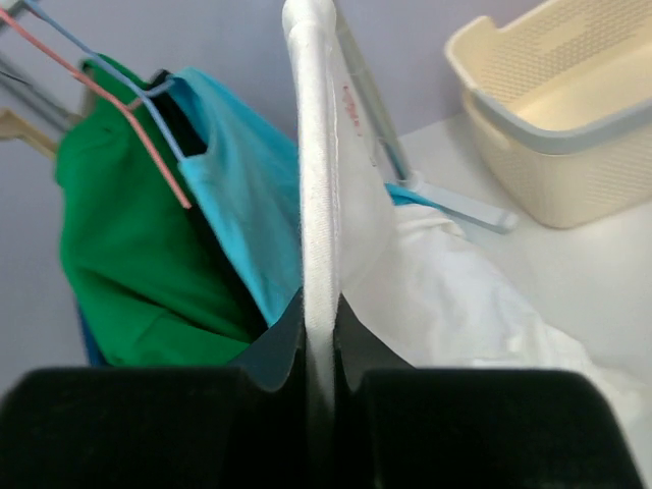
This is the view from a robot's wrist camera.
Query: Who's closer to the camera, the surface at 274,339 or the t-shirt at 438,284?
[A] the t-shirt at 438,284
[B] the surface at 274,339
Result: B
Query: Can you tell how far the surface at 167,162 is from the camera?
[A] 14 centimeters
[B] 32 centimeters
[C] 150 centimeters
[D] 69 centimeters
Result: B
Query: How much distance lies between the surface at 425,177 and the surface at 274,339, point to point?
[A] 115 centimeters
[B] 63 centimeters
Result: B
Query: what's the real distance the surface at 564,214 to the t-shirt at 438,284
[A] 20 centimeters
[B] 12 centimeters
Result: A
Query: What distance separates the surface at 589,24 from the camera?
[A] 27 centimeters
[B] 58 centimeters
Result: B
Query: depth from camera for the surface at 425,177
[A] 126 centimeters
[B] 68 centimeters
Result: B
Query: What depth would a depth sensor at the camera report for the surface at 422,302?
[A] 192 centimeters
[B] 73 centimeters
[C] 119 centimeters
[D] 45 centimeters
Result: D
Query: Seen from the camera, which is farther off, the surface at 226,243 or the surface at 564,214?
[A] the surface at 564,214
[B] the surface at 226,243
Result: A
